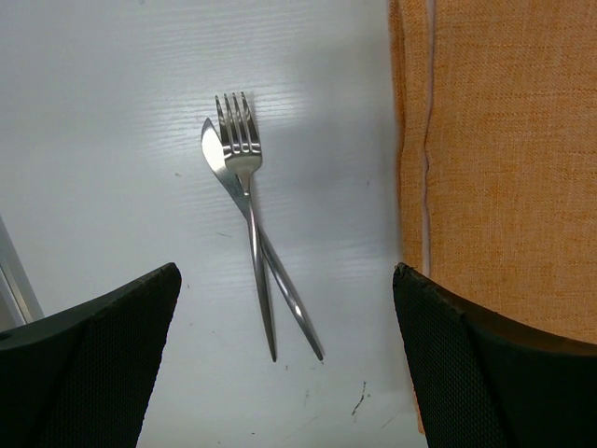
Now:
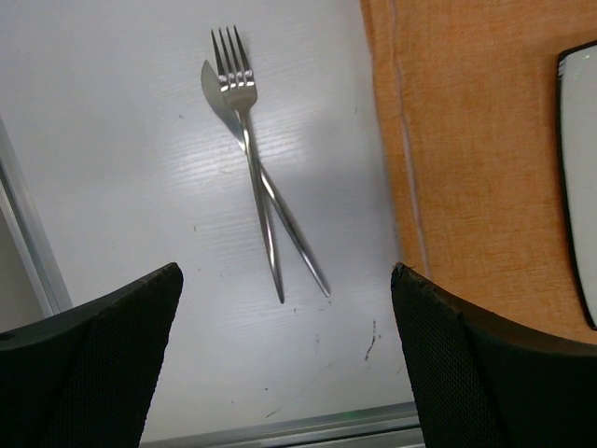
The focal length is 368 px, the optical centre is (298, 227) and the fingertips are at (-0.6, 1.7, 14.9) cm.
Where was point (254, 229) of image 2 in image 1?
[250, 293]
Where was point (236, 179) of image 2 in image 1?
[234, 244]
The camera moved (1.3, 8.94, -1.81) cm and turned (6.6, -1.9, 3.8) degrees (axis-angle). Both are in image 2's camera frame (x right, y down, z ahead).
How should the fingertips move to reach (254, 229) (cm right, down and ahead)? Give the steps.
Match in image 1: (250, 293)
Lens distortion: small
Corrected for the turn = (250, 293) rotated by (-6.6, 1.9, -3.8) degrees = (267, 340)
Disparity in y = 340 - 229 = 111 px
Pixels from centre = 340 - 227 = 113 px
Depth = (focal length * move down - pixels from centre * move ahead) / disparity = (368 * 8.94 - 113 * (-1.81)) / 111 = (3289.92 - (-204.53)) / 111 = 3494.45 / 111 = 31.5 cm
Right of the camera = (x - centre x) * depth / focal length = (254 - 298) * 31.5 / 368 = -3.8 cm
Down from the camera = (y - centre y) * depth / focal length = (229 - 227) * 31.5 / 368 = 0.2 cm
From the fingertips = (right, down, depth) - fingertips = (-3.8, 0.2, 31.5) - (-0.6, 1.7, 14.9) = (-3.2, -1.5, 16.6) cm
Is that point where the fingertips would close? no
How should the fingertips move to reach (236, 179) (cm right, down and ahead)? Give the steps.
Match in image 1: (234, 244)
Lens distortion: small
Corrected for the turn = (234, 244) rotated by (-6.6, 1.9, -3.8) degrees = (248, 291)
Disparity in y = 291 - 179 = 112 px
Pixels from centre = 291 - 227 = 64 px
Depth = (focal length * move down - pixels from centre * move ahead) / disparity = (368 * 8.94 - 64 * (-1.81)) / 112 = (3289.92 - (-115.84)) / 112 = 3405.76 / 112 = 30.4 cm
Right of the camera = (x - centre x) * depth / focal length = (236 - 298) * 30.4 / 368 = -5.1 cm
Down from the camera = (y - centre y) * depth / focal length = (179 - 227) * 30.4 / 368 = -4.0 cm
From the fingertips = (right, down, depth) - fingertips = (-5.1, -4.0, 30.4) - (-0.6, 1.7, 14.9) = (-4.5, -5.7, 15.5) cm
Is that point where the fingertips would close? no
